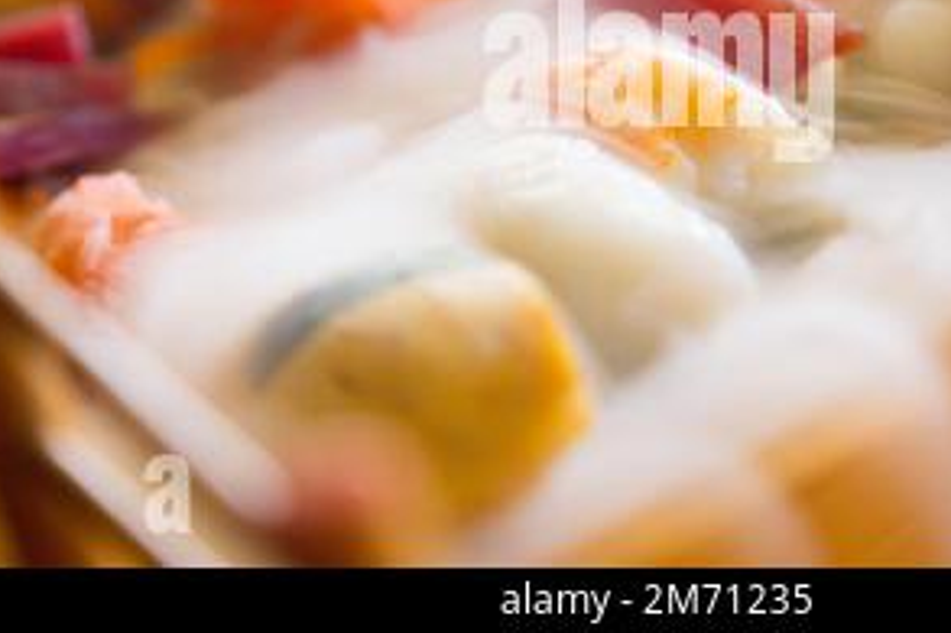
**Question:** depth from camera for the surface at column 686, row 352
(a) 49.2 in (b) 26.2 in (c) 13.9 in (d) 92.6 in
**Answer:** c

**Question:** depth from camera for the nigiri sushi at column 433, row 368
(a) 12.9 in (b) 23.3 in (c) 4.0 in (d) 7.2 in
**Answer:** a

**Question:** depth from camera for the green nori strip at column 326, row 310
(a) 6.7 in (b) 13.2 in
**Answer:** b

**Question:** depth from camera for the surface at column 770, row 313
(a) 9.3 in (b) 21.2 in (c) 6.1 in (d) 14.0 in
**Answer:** d

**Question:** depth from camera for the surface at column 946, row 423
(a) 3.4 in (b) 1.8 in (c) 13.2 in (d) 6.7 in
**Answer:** c

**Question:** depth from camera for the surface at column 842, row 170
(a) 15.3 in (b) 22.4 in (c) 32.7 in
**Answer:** a

